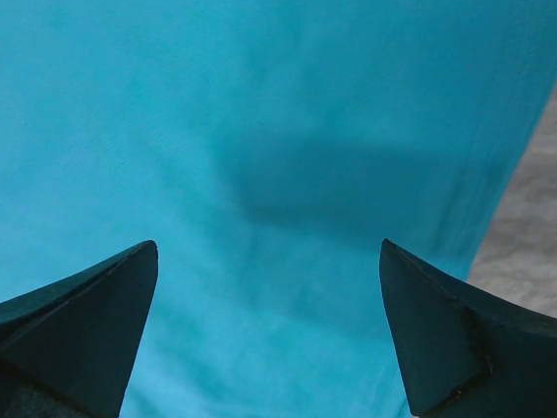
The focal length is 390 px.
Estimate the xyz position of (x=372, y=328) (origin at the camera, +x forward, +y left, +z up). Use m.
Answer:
(0.196, -0.048, -0.060)

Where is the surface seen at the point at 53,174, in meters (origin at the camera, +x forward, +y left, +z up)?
(0.193, 0.113, 0.017)

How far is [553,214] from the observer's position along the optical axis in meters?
0.158

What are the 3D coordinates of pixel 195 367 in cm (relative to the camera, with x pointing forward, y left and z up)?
(23.0, 4.9, -9.4)

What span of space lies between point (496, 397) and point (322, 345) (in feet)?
0.477

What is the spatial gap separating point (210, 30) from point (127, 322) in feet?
0.368

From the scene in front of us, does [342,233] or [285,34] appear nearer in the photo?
[285,34]

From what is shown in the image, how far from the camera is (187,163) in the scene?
17.7 cm

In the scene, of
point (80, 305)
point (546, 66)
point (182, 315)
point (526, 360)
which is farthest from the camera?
point (182, 315)

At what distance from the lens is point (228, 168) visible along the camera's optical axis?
175 millimetres

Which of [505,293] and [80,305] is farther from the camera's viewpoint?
[505,293]

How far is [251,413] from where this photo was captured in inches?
9.39

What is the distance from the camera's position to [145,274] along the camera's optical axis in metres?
0.137

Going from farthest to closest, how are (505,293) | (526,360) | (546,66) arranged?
(505,293) → (546,66) → (526,360)

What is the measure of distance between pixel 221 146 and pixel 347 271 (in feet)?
0.273

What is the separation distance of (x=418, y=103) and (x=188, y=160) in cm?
10.2

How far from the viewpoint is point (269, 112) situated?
0.528ft

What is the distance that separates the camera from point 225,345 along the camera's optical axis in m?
0.220

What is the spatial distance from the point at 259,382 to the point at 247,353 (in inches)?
0.86

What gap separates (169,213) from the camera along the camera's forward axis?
190 millimetres

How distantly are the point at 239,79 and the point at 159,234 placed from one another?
0.088 m

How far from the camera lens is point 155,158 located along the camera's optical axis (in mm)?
179

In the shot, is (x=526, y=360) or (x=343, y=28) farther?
(x=343, y=28)
